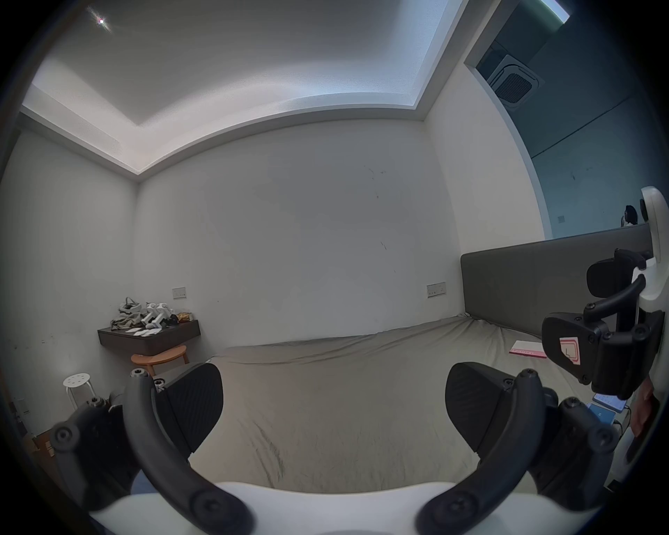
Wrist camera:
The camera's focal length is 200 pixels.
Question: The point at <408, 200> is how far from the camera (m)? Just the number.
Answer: 1.470

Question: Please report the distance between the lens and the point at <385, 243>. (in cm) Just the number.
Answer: 145.8

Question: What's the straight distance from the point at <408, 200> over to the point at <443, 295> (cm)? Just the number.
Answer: 82.4

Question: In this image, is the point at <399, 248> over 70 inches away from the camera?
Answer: no

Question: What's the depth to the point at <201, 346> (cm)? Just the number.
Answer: 142.5

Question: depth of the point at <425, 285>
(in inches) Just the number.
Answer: 57.1

